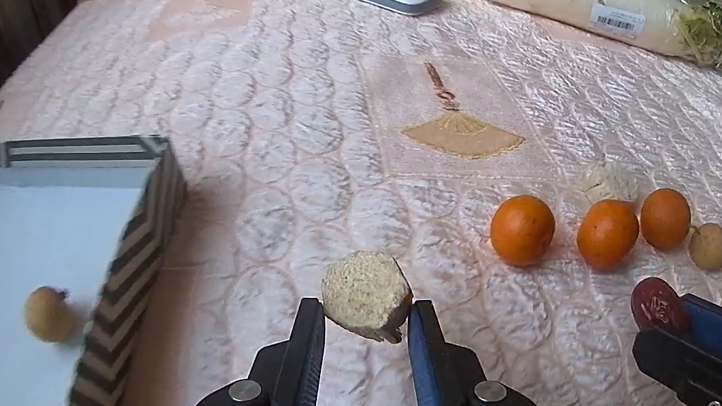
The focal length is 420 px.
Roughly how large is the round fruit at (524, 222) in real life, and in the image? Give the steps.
Real size ≈ 3.2 cm
Edge pixels: (505, 262), (537, 198)
Size in pixels = √((537 - 505)² + (262 - 198)²) = 72 px
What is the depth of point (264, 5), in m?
0.36
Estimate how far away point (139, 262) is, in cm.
15.6
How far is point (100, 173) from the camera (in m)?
0.20
